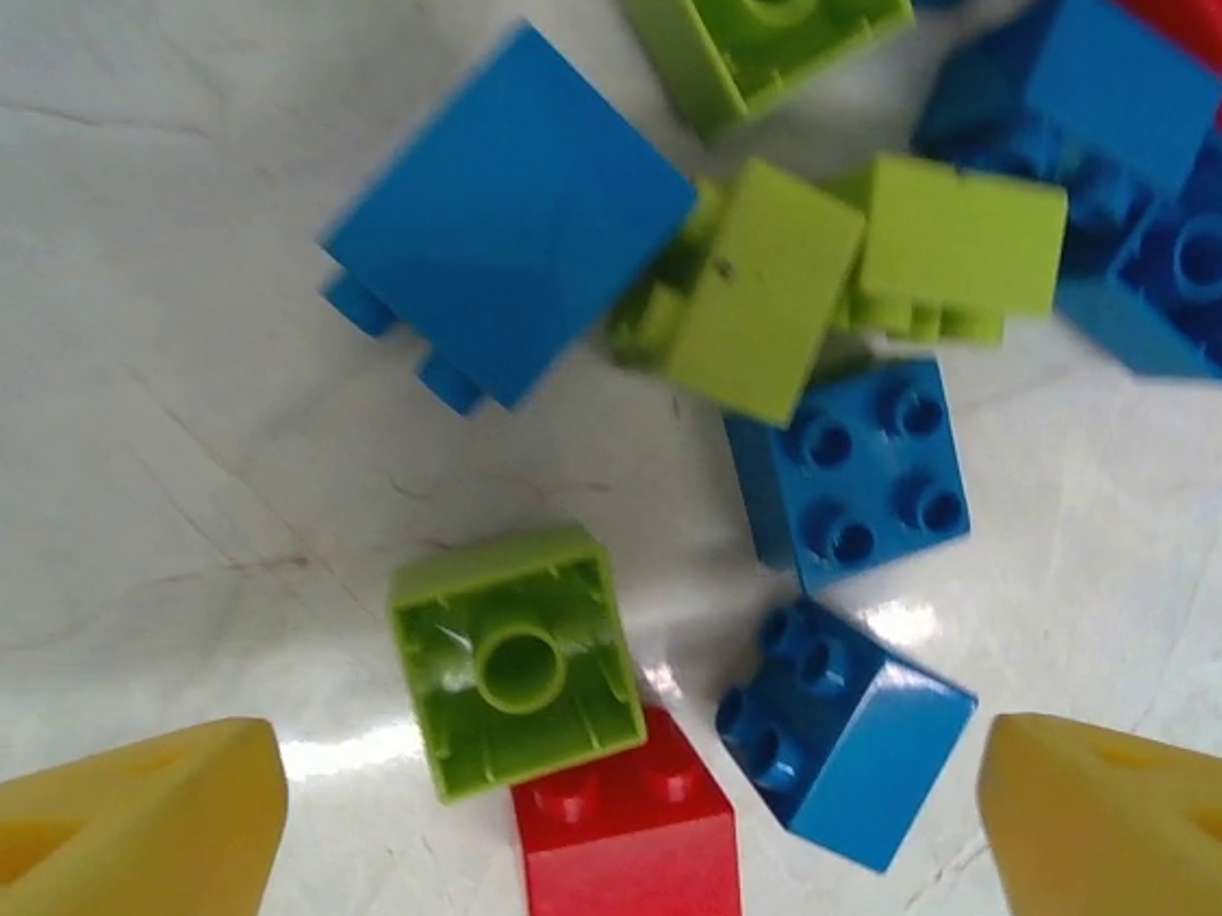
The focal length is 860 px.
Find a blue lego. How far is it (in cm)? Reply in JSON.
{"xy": [508, 229], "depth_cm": 10.8}
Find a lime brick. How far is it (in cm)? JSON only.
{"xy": [962, 246], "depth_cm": 12.3}
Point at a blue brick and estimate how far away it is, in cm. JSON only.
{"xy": [856, 489], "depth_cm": 13.5}
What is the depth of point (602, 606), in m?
0.127
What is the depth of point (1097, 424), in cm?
16.8
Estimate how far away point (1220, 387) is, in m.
0.173
